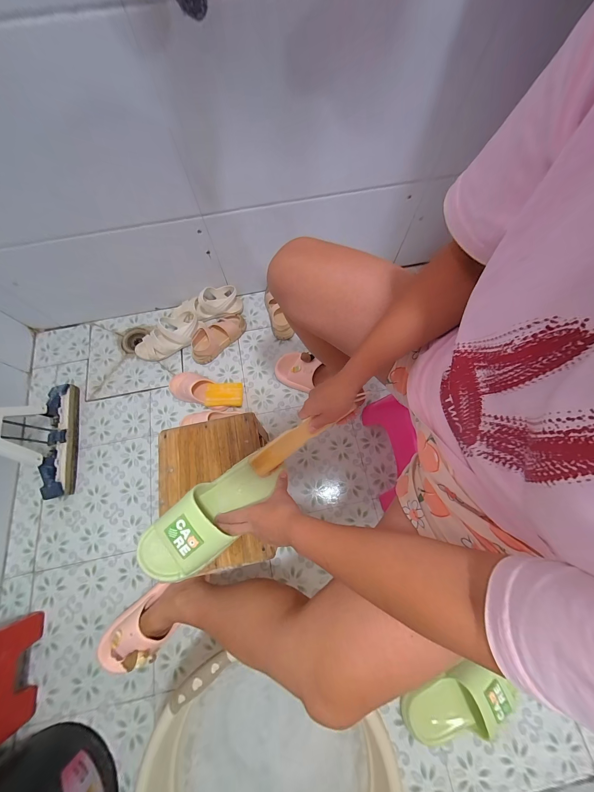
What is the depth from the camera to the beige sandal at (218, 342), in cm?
86.8
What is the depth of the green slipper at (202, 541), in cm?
42.9
